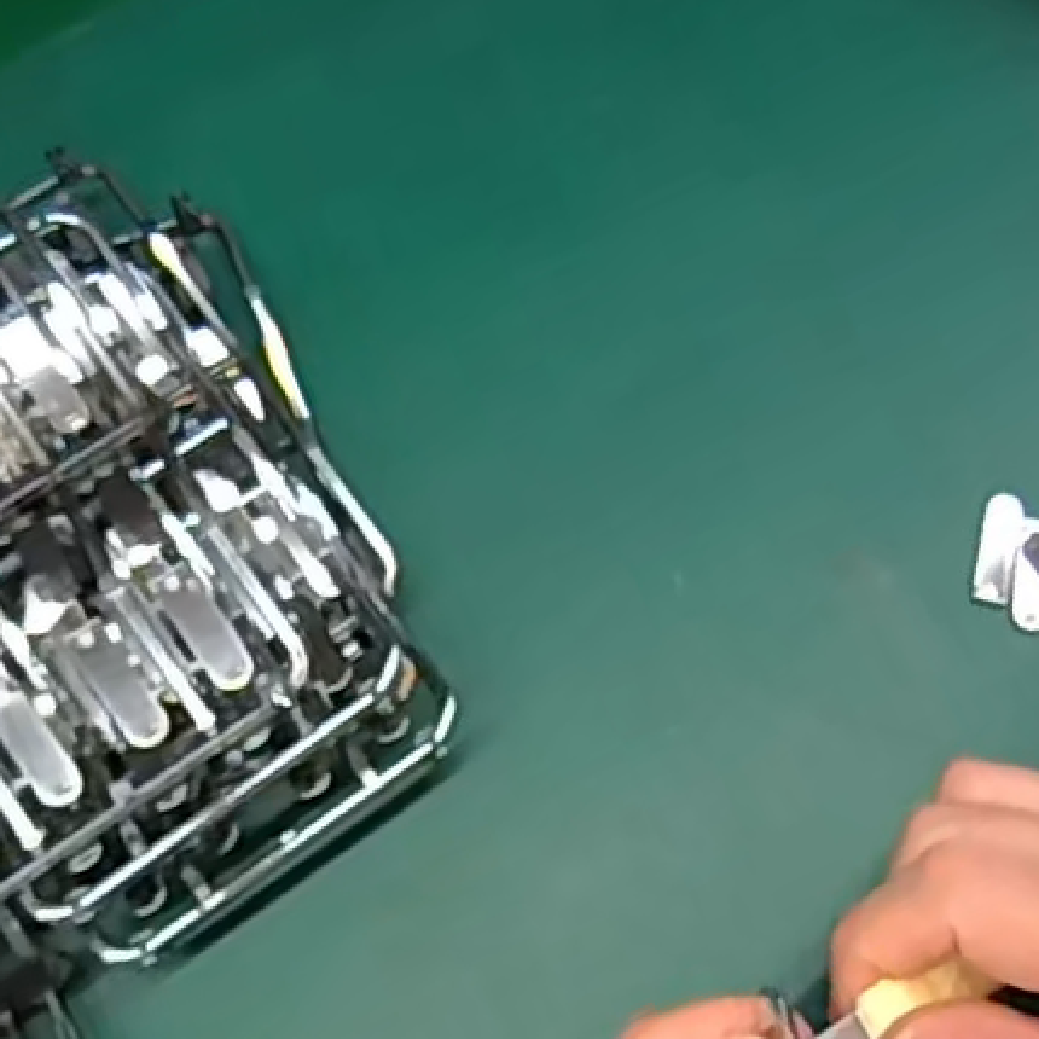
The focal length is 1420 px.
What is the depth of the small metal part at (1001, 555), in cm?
34.0
